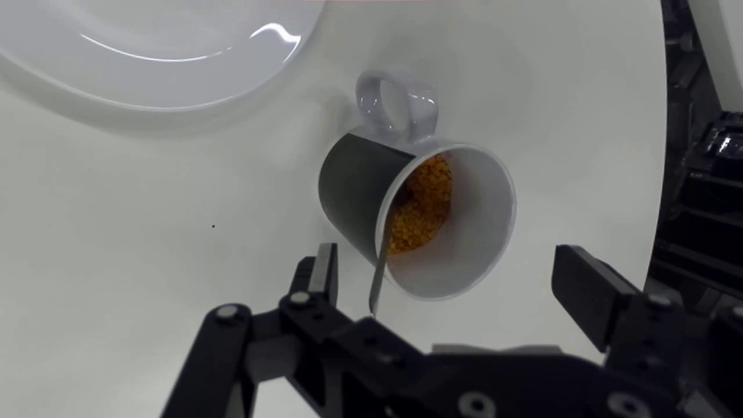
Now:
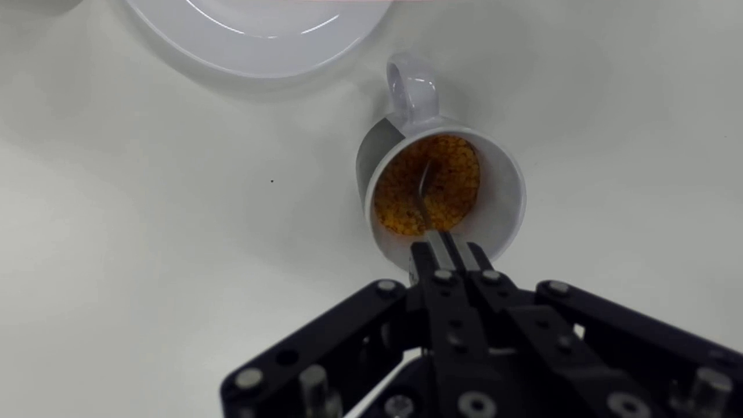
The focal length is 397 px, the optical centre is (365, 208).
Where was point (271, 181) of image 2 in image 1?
[216, 230]
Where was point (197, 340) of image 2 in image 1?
out of view
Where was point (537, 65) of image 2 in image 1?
[471, 58]
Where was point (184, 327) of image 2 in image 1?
out of view
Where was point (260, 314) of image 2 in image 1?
hidden
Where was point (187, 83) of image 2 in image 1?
[80, 131]
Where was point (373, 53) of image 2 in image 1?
[311, 64]
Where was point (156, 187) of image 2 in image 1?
[59, 273]
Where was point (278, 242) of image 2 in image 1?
[236, 298]
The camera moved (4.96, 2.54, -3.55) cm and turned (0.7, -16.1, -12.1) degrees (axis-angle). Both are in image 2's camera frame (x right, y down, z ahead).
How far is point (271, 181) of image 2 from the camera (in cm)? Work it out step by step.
Match in image 1: (216, 230)
Lens distortion: small
Without the rotation = (216, 230) rotated by (-0.7, 16.1, 12.1) degrees = (331, 215)
Disparity in x = 331 − 271 = 60 px
Pixels from centre = 331 − 365 = -34 px
Depth = (focal length × move right − pixels from centre × move ahead) ÷ disparity = (397 × 4.96 − (-34) × (-3.55)) ÷ 60 = (1969.12 − 120.7) ÷ 60 = 1848.42 ÷ 60 = 30.8 cm
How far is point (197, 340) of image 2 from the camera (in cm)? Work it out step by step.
Match in image 1: out of view, so can't triangulate
Depth by eye ≈ 34.7 cm
